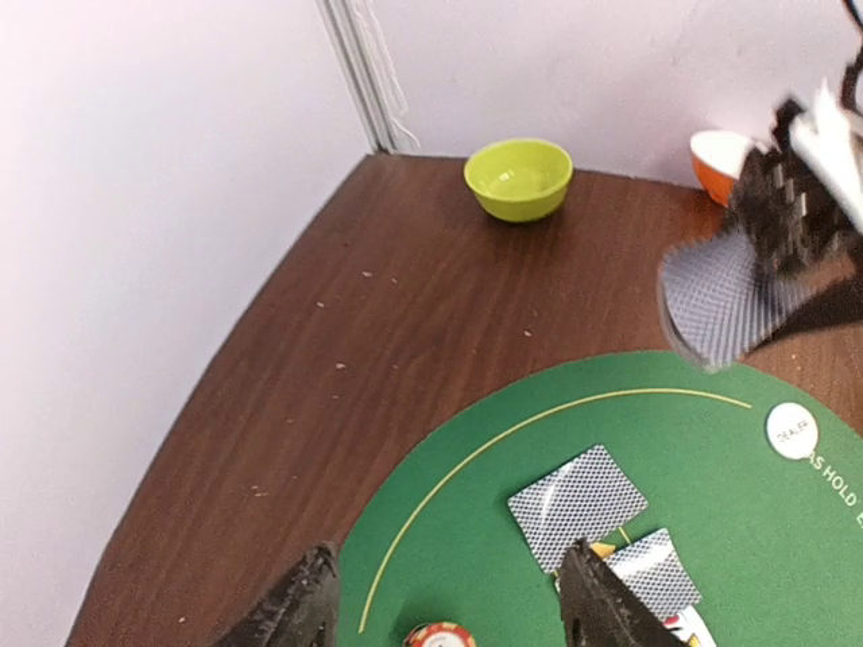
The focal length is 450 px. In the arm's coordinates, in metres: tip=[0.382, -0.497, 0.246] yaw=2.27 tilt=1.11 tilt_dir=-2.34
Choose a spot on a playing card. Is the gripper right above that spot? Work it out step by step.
Playing card: pixel (585, 499)
Where the gripper would land: (519, 613)
Error right in the picture ≈ 0.052 m
Error up in the picture ≈ 0.077 m
Picture right, in the arm's axes = (cos(yaw), sin(yaw)) = (cos(2.27), sin(2.27)) = (-0.644, 0.765)
Picture up, in the arm's axes = (-sin(yaw), cos(yaw)) = (-0.765, -0.644)
Move = error right × picture right + error up × picture up = 0.052 × (-0.644, 0.765) + 0.077 × (-0.765, -0.644) = (-0.092, -0.010) m
Target = tip + move = (0.382, -0.497) + (-0.092, -0.010) = (0.290, -0.507) m
Distance to move = √((-0.092)² + (-0.010)²) = 0.093 m
Lined up (within 0.02 m)? 0.093 ≥ 0.02, so no
